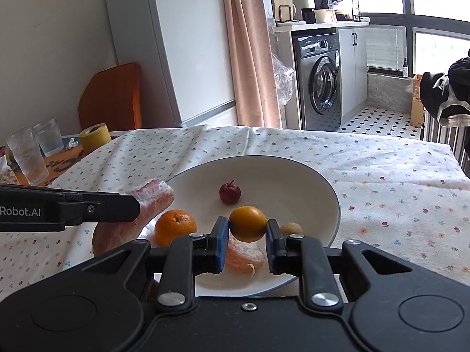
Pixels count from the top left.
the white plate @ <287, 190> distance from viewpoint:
11.9 in
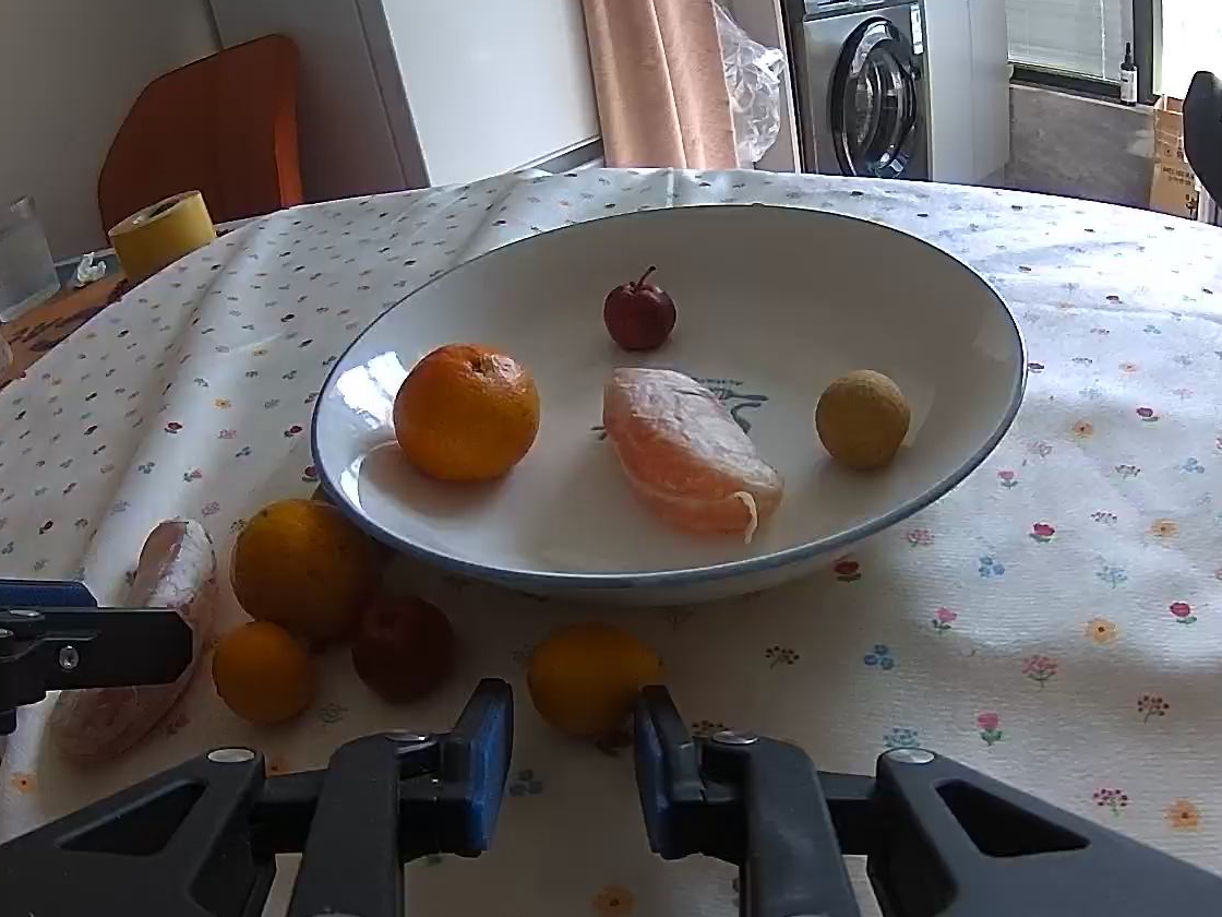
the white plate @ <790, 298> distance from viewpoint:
11.1 in
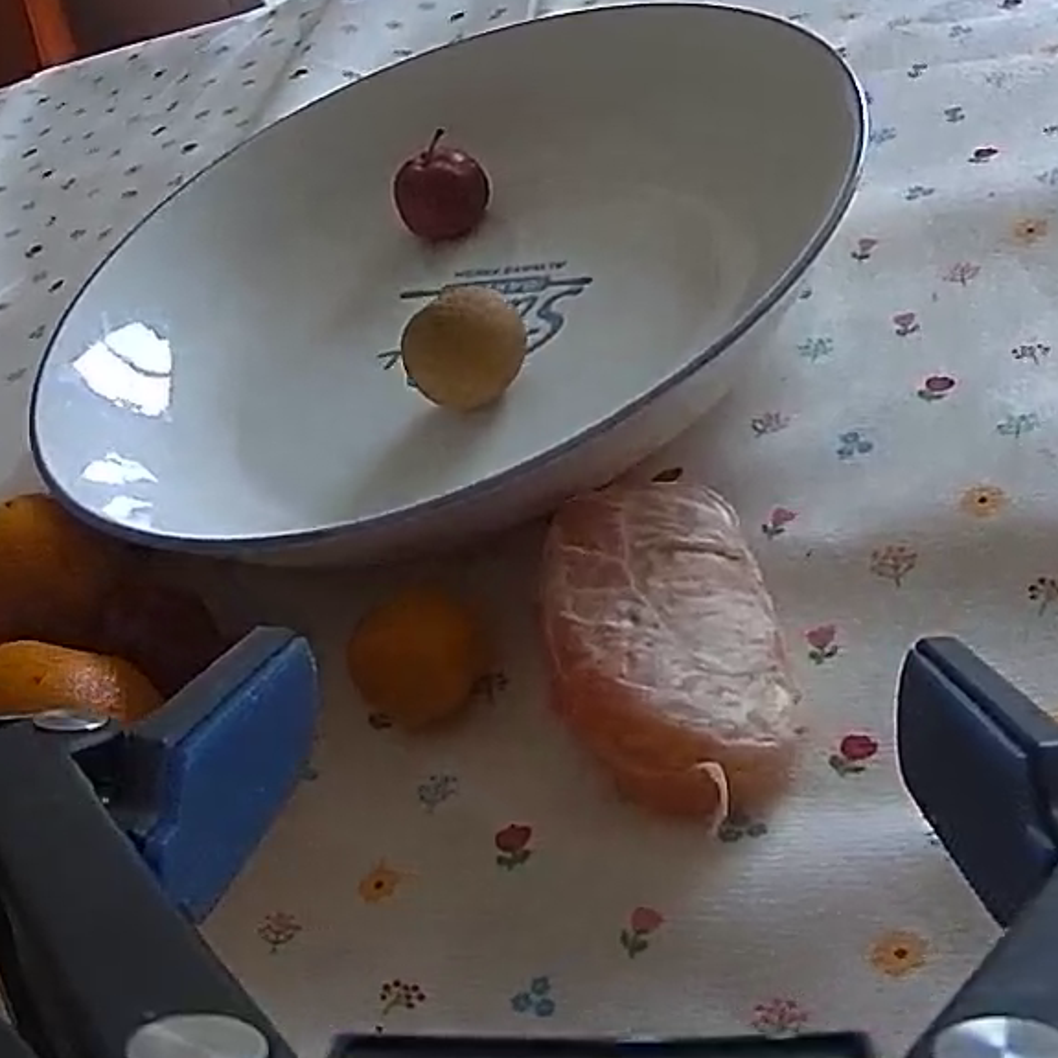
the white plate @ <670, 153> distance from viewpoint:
14.2 in
